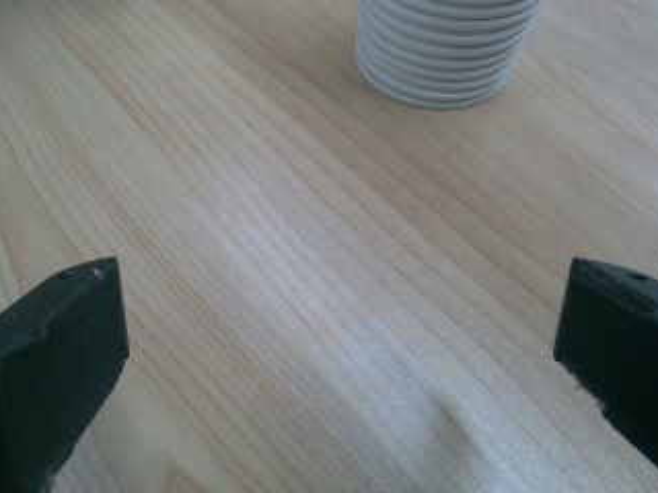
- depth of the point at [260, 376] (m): 0.133
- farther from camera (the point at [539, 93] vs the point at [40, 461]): point at [539, 93]
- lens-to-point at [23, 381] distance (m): 0.058
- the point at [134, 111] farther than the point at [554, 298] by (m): 0.038
